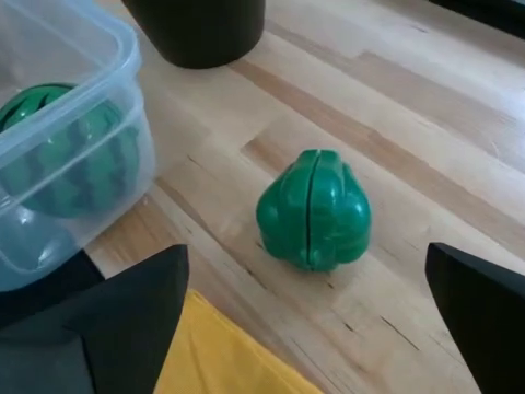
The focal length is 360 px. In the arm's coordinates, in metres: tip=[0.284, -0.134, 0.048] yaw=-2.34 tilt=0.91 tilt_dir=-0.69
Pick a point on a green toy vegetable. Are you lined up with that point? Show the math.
Green toy vegetable: pixel (312, 223)
Spot straight below the gripper: (316, 307)
Offset right in the picture ≈ 0.000 m
Offset up in the picture ≈ 0.021 m
Picture right, in the arm's axes = (cos(yaw), sin(yaw)) = (cos(-2.34), sin(-2.34)) = (-0.696, -0.718)
Picture up, in the arm's axes = (-sin(yaw), cos(yaw)) = (0.718, -0.696)
Move = offset right · picture right + offset up · picture up = 0.000 · (-0.696, -0.718) + 0.021 · (0.718, -0.696) = (0.015, -0.015) m
Target = tip + move = (0.284, -0.134) + (0.015, -0.015) = (0.299, -0.149) m
Distance to move = √(0.015² + (-0.015)²) = 0.021 m
Lined up (within 0.02 m)? 0.021 ≥ 0.02, so no
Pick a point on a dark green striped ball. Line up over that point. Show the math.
Dark green striped ball: pixel (55, 153)
Spot straight below the gripper: (316, 307)
Offset right in the picture ≈ -0.090 m
Offset up in the picture ≈ 0.038 m
Picture right, in the arm's axes = (cos(yaw), sin(yaw)) = (cos(-2.34), sin(-2.34)) = (-0.696, -0.718)
Picture up, in the arm's axes = (-sin(yaw), cos(yaw)) = (0.718, -0.696)
Move = offset right · picture right + offset up · picture up = -0.090 · (-0.696, -0.718) + 0.038 · (0.718, -0.696) = (0.090, 0.038) m
Target = tip + move = (0.284, -0.134) + (0.090, 0.038) = (0.374, -0.096) m
Distance to move = √(0.090² + 0.038²) = 0.098 m
Lined up to begin with (within 0.02 m)? 0.098 ≥ 0.02, so no
